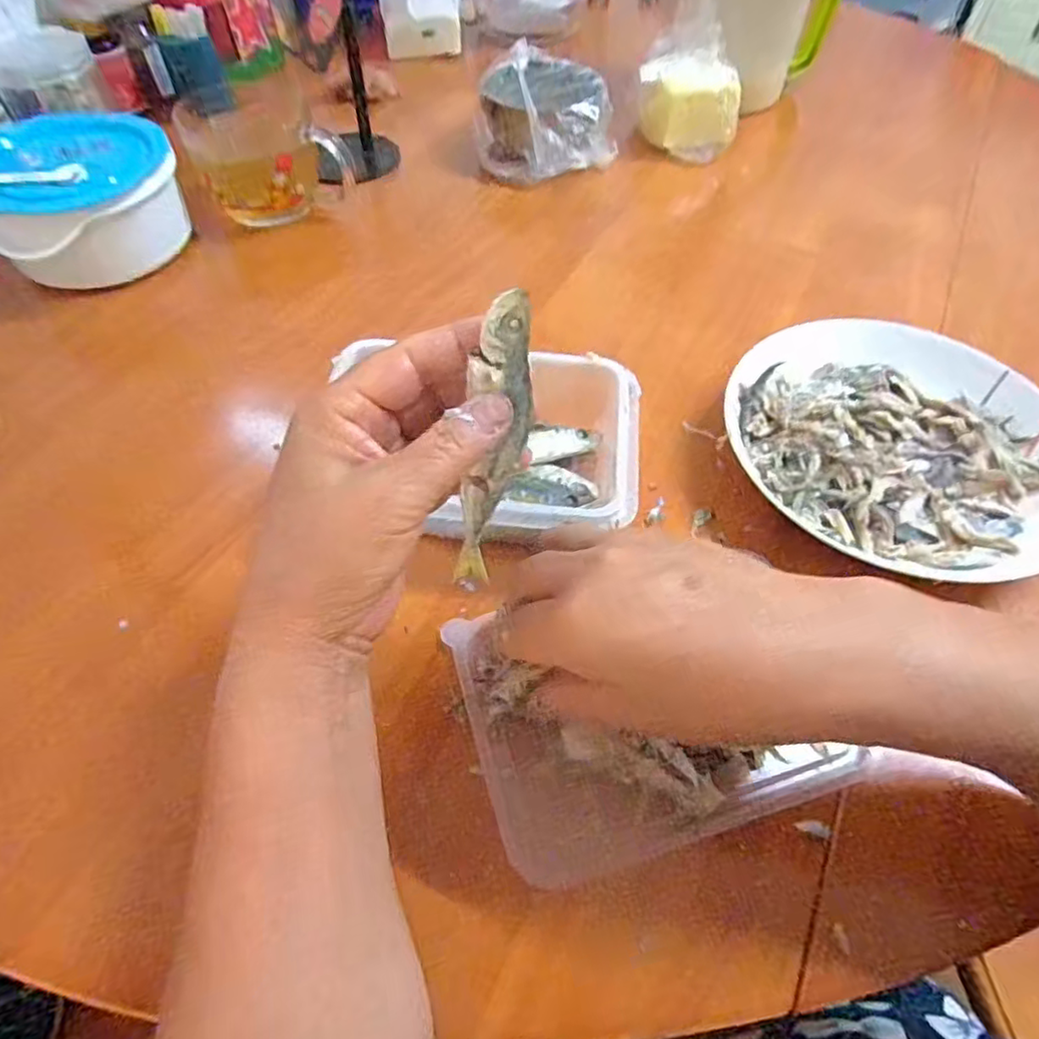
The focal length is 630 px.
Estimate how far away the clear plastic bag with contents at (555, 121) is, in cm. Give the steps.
Endpoints: (522, 40), (523, 185)
True span ≈ 14.4 cm
Apparent span = √((523 - 522)² + (185 - 40)²) = 145 px
Distance from the camera = focal length · true span / apparent span = 630 · 14.4 / 145 = 62.6 cm
